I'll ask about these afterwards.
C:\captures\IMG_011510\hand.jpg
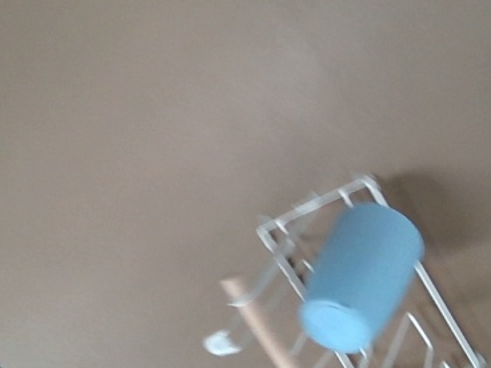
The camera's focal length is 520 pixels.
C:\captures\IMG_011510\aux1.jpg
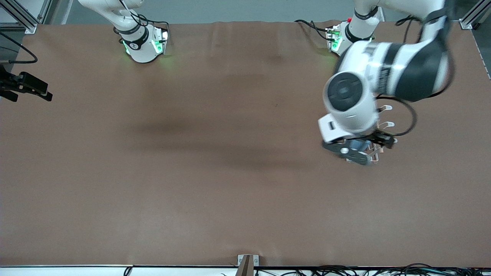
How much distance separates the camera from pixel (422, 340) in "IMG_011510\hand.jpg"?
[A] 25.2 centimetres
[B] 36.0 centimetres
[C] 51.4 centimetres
[C]
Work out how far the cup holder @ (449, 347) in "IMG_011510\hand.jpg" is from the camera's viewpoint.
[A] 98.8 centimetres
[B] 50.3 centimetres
[B]
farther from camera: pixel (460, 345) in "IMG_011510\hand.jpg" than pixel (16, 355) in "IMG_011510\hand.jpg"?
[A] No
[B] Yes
[A]
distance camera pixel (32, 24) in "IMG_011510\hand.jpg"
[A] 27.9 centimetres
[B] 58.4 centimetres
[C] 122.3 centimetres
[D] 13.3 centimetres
[B]
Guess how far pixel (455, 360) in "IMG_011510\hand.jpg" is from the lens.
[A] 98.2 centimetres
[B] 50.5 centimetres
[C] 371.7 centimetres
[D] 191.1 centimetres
[B]
